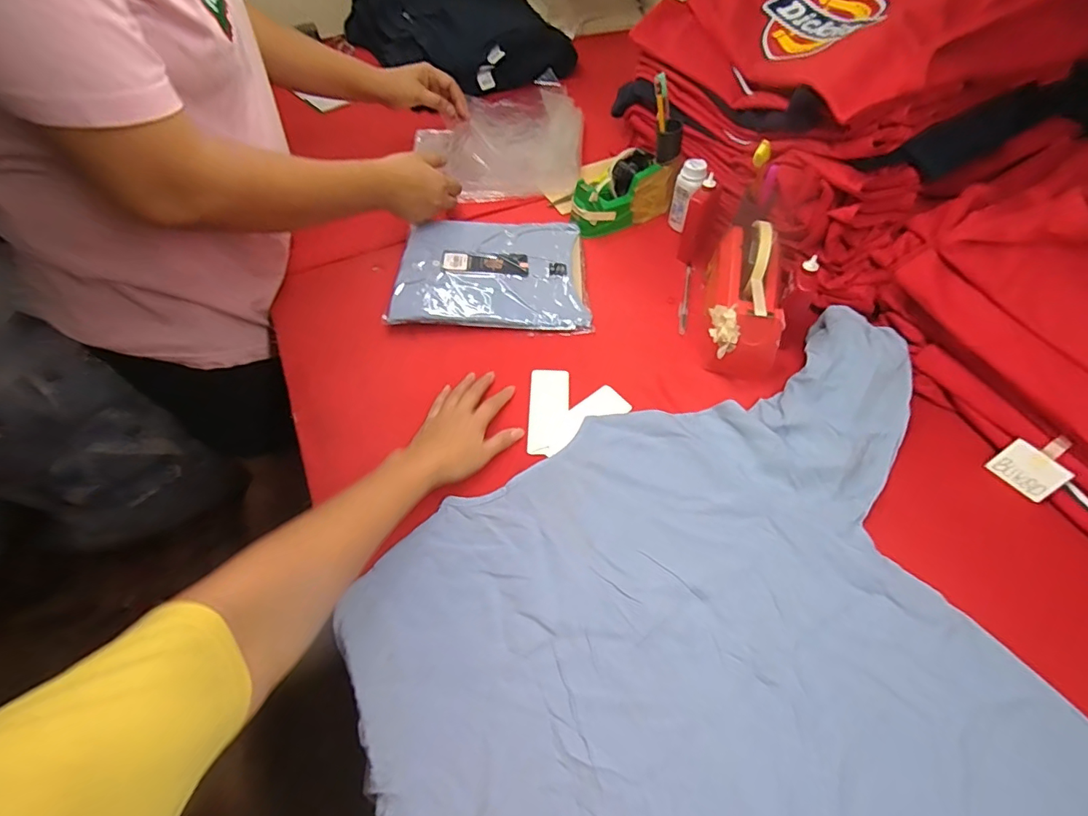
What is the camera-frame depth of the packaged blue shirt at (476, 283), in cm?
70.9
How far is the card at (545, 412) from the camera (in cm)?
58.7
